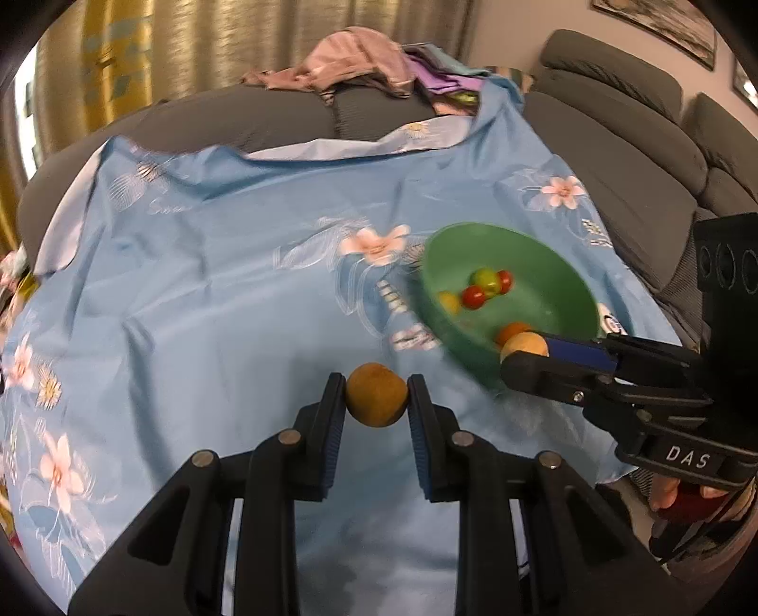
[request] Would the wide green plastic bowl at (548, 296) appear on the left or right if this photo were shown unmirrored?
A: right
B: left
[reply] A: right
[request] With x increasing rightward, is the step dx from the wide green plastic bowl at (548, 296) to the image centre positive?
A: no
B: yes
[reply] A: no
